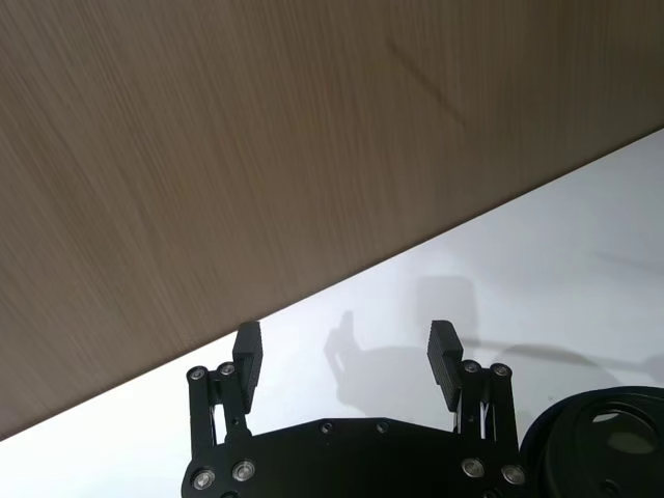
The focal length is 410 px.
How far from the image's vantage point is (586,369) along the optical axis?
0.278 meters

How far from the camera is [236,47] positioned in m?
0.315

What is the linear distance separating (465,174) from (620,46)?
260 mm

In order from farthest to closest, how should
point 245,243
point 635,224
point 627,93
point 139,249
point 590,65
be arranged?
point 627,93
point 590,65
point 635,224
point 245,243
point 139,249

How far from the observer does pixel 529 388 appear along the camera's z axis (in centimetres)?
27.6

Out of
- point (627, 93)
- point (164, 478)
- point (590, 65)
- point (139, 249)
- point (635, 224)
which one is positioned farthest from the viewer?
point (627, 93)

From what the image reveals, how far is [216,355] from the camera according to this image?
0.382 meters

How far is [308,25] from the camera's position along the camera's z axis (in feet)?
1.090

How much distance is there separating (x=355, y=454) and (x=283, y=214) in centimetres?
29.1

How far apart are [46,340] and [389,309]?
29.5cm

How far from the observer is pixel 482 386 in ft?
0.489

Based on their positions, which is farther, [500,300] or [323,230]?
[323,230]

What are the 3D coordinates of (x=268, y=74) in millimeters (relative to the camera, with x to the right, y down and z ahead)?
(-51, -145, 333)

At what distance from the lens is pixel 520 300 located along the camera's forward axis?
352 millimetres

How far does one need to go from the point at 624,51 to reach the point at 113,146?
1.922 feet

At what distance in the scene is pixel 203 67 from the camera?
311mm

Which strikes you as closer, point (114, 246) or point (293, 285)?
point (114, 246)

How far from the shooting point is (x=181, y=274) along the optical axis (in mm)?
364

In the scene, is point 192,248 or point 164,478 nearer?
point 164,478

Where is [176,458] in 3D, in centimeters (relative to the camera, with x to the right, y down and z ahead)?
(-11.1, 15.0, 29.2)

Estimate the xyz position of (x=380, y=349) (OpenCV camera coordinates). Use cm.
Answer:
(4.1, 8.2, 34.1)

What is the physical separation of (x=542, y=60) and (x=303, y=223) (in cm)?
32.5
